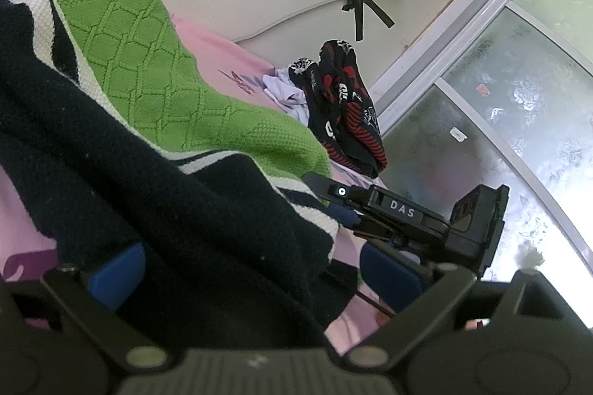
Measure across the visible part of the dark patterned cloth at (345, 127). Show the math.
Actual size ≈ 19.1 cm
Edges: (320, 58), (362, 173)
Size in the image = sqrt((362 - 320)^2 + (173 - 58)^2) = 122 px
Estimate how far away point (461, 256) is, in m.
0.252
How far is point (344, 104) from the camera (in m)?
0.516
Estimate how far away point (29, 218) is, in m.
0.152
